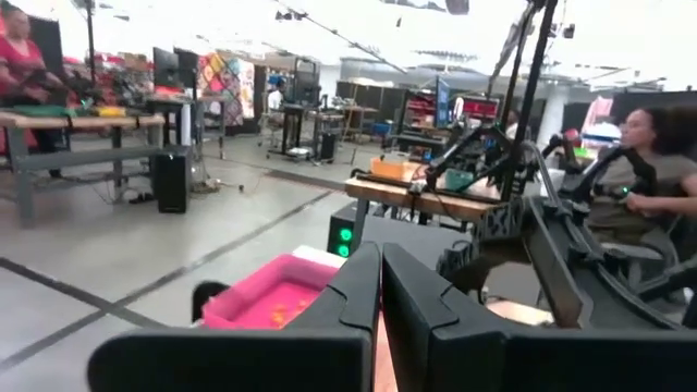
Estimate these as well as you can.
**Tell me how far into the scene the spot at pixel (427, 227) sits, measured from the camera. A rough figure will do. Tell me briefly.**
Around 1.6m.

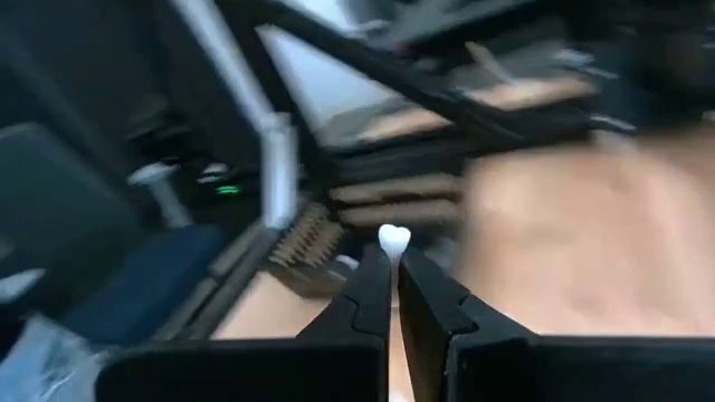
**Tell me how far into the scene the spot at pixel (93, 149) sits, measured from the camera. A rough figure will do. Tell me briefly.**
Around 1.5m.

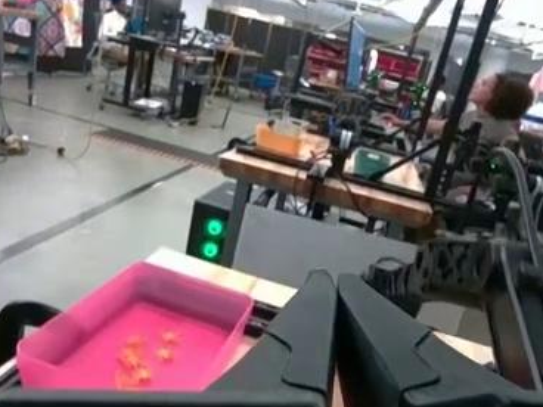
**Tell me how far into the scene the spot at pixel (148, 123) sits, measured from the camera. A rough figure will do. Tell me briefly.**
Around 5.6m.

